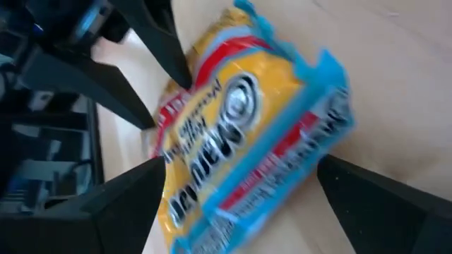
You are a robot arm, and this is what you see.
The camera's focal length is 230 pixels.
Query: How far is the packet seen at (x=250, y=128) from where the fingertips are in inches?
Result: 0.9
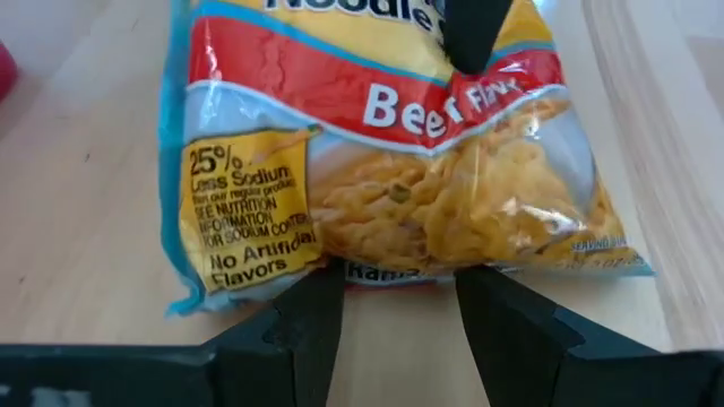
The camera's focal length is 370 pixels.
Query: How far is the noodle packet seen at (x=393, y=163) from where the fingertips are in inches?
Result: 1.5
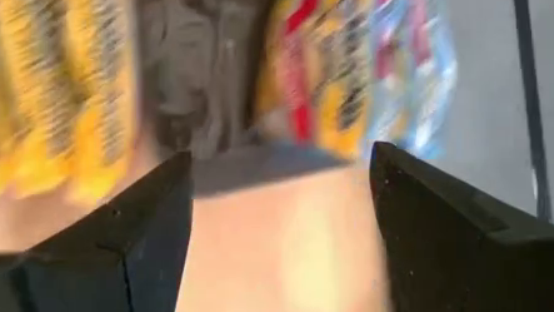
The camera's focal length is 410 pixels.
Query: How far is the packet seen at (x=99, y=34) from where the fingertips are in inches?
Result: 4.6
